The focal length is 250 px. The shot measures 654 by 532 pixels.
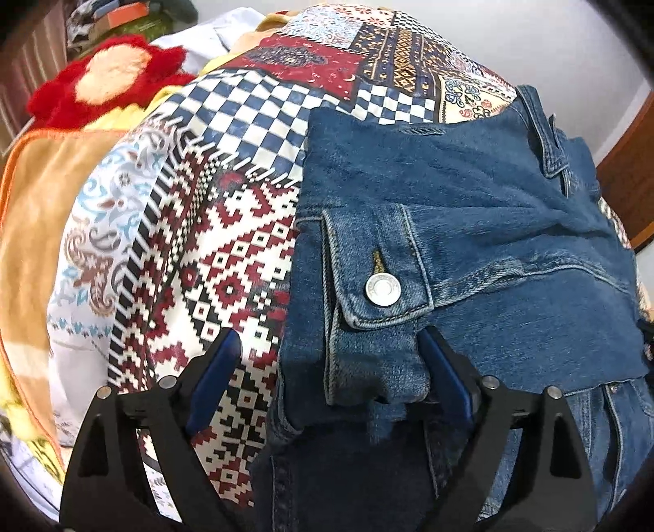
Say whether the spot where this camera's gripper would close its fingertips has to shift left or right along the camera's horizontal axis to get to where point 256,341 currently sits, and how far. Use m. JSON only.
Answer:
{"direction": "left", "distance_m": 0.039}

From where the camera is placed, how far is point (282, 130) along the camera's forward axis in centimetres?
17.7

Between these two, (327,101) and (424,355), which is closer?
(424,355)

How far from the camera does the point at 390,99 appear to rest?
21.4cm

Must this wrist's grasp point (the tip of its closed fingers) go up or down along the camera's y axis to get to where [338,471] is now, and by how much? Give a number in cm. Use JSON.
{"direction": "down", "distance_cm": 5.2}

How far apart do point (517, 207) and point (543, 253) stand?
3.7 cm

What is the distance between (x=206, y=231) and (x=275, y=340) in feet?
0.272

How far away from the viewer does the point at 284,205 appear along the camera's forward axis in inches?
6.57

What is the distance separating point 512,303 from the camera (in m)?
0.107

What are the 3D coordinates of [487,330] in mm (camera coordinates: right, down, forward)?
(78, 33, 102)

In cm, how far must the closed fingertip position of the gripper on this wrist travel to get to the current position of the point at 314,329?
2.1

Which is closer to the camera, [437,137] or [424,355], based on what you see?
[424,355]

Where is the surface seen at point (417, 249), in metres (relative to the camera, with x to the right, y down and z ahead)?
(0.046, -0.007, 0.122)

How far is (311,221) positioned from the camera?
13.9 cm

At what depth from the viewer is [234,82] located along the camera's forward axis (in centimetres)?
16.1

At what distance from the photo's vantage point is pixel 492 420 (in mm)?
50

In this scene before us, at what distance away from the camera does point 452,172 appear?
150 millimetres

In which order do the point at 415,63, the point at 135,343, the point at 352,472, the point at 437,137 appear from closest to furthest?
the point at 352,472 < the point at 135,343 < the point at 437,137 < the point at 415,63

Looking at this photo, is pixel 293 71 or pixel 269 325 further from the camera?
pixel 293 71

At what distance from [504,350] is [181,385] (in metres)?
0.140

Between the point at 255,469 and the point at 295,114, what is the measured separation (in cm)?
24.6

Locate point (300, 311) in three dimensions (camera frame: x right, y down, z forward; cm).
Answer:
(-1.3, 2.3, 11.9)

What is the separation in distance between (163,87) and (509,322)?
46.1 centimetres

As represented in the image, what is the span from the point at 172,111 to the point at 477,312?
0.226 metres

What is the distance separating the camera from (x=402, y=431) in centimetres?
8.8

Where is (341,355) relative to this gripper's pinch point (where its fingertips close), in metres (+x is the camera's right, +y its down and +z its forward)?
(0.006, 0.003, -0.031)

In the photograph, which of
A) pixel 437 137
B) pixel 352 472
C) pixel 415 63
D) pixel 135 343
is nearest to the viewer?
pixel 352 472
